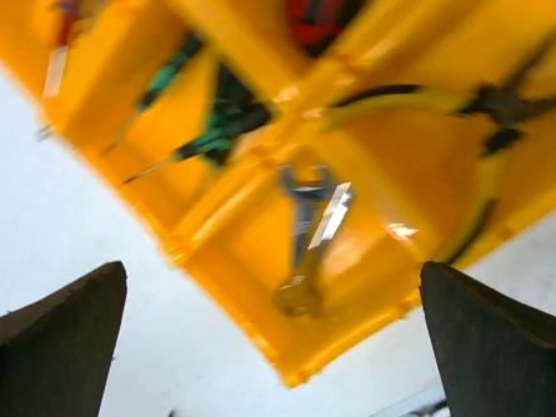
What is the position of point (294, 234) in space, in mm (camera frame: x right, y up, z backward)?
(10, -16, -315)

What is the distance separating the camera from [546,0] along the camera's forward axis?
10.45 inches

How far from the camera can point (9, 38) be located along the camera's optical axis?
0.382 metres

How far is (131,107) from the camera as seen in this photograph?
0.372 m

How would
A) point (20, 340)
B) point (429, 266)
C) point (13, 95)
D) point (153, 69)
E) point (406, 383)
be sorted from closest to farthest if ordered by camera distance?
point (20, 340) → point (429, 266) → point (153, 69) → point (406, 383) → point (13, 95)

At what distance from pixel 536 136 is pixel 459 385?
21.8 centimetres

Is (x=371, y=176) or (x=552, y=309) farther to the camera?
(x=552, y=309)

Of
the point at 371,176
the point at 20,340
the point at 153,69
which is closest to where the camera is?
the point at 20,340

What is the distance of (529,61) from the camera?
0.278 m

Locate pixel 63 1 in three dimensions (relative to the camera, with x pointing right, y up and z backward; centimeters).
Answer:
(-15.4, 14.8, -34.4)

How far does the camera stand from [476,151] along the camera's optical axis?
0.304m

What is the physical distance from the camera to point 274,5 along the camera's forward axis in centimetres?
31.8

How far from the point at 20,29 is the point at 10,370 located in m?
0.387

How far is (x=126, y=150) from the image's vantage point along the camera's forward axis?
393 millimetres

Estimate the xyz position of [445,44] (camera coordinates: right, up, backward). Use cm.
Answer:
(10.1, 9.9, -29.2)

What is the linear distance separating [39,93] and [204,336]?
0.248m

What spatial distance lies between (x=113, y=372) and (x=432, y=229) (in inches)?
15.70

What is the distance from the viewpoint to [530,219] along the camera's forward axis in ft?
0.779

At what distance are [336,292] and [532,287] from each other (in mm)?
134

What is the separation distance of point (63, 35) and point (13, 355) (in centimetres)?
32.6

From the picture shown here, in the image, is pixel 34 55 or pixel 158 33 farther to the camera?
pixel 34 55

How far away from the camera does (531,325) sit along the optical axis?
92 mm

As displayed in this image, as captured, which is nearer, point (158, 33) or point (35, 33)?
point (158, 33)
